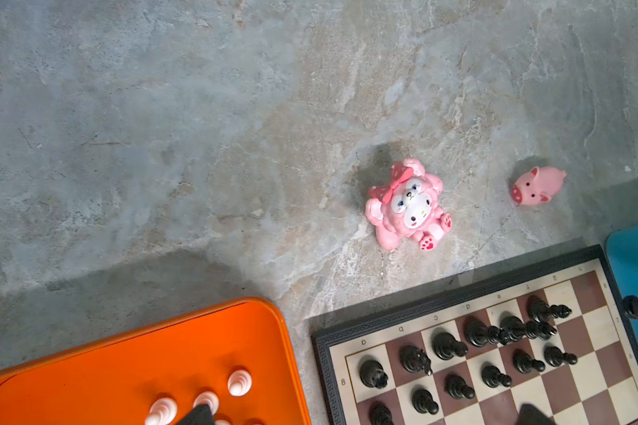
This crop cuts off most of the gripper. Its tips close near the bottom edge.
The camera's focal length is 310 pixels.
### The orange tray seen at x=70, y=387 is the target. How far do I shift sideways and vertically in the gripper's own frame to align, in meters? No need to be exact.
It's 0.19 meters left and 0.08 meters down in the gripper's frame.

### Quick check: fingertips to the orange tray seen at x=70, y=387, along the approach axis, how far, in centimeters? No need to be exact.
Approximately 8 centimeters.

